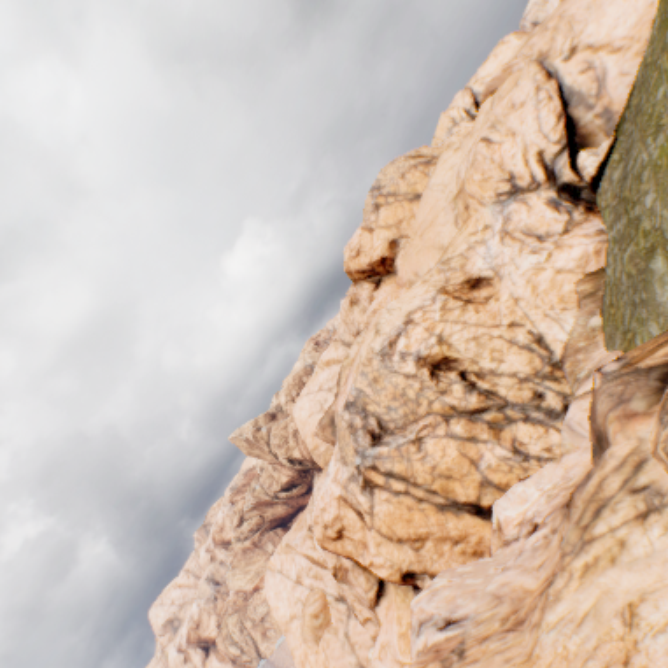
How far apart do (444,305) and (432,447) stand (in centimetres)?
925

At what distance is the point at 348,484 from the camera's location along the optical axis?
39758 mm

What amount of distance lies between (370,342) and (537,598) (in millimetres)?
23727

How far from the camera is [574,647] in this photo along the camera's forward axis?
49.7 feet

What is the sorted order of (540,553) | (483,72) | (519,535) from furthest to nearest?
(483,72), (519,535), (540,553)

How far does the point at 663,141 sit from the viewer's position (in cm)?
2529

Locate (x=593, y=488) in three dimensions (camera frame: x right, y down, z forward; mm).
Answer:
(7929, 4912, 18388)

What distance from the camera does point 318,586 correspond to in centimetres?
5877

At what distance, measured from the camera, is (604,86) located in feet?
123

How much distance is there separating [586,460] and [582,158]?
21.6m

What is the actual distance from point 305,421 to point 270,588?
20.2 m

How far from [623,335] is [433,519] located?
55.2 feet

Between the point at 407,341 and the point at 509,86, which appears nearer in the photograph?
the point at 407,341

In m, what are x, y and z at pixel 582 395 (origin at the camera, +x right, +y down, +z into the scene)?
(10.58, 2.84, 25.99)

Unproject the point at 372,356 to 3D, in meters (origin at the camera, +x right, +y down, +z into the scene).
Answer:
(2.42, 1.73, 38.68)

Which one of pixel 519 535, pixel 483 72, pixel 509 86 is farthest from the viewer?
pixel 483 72

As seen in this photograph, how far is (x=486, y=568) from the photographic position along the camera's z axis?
80.6 ft

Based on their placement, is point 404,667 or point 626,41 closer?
point 626,41

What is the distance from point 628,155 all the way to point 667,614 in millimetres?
22145

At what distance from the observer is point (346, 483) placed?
131ft

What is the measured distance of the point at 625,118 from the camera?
117 ft

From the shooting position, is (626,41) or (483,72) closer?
(626,41)

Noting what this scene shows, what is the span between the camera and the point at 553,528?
22.1 meters
